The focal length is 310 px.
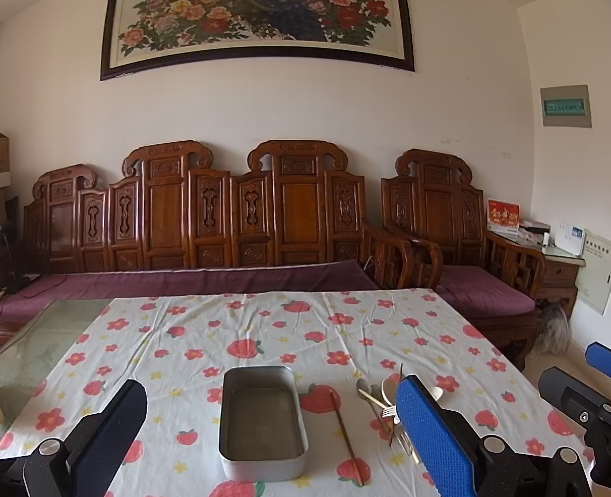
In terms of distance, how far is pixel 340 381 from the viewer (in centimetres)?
56.0

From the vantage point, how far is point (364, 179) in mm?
1683

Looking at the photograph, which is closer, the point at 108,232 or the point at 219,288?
the point at 219,288

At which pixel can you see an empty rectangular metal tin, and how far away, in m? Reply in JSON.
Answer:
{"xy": [262, 422], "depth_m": 0.445}

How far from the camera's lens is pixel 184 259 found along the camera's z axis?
1528 mm

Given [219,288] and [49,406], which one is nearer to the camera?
[49,406]

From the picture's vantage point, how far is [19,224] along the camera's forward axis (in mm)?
1398

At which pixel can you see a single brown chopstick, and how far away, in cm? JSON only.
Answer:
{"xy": [347, 440], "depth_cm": 41.2}

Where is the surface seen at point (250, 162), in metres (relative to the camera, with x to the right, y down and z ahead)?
(-0.276, -0.453, 1.555)

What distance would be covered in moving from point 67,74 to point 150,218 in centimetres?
118.6

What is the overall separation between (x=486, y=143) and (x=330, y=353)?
1.810 meters

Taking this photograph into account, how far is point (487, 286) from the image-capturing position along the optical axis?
4.332 ft

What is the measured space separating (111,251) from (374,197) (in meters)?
1.493

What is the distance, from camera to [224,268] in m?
1.550

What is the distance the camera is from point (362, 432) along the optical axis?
432 millimetres

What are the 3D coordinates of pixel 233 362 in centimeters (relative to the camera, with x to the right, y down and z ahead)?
(-15.0, 23.7, 60.8)

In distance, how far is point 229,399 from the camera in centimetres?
49.2

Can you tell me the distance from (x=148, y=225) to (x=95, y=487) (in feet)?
5.434

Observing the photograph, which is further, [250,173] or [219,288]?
[250,173]
